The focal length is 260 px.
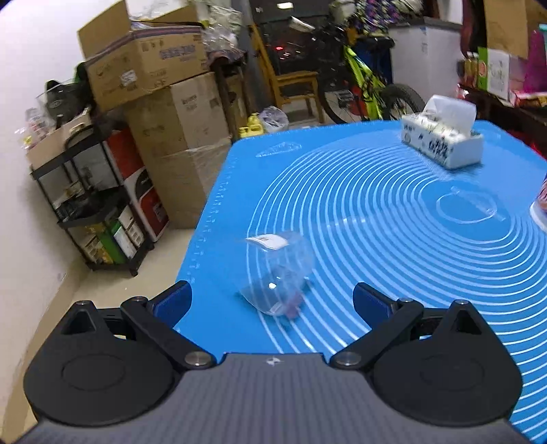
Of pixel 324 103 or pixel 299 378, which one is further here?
pixel 324 103

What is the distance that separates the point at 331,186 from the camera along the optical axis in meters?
0.327

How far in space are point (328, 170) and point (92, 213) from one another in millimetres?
827

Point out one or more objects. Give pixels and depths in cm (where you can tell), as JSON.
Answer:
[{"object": "blue mat", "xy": [393, 239], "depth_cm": 23.1}, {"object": "clear plastic cup", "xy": [279, 273]}, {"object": "black shelf", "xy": [92, 205], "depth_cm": 72.5}]

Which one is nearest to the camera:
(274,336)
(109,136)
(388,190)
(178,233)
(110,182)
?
(274,336)

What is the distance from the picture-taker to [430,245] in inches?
8.41

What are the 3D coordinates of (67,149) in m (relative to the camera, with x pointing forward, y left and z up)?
(0.580, 0.646, 0.228)

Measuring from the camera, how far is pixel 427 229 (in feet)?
0.756

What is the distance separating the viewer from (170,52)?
2.261 feet

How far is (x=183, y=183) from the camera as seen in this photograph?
3.103 feet

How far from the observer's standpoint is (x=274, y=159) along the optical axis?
0.424m

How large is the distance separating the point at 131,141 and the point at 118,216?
30.3cm

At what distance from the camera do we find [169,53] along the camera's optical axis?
26.99 inches

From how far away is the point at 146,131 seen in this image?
0.818 metres

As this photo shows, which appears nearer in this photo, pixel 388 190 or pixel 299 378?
pixel 299 378

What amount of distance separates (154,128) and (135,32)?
36.9 cm

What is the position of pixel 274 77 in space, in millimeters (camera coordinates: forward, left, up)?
(1678, -4, 1078)

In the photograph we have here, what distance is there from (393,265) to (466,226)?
0.358 feet
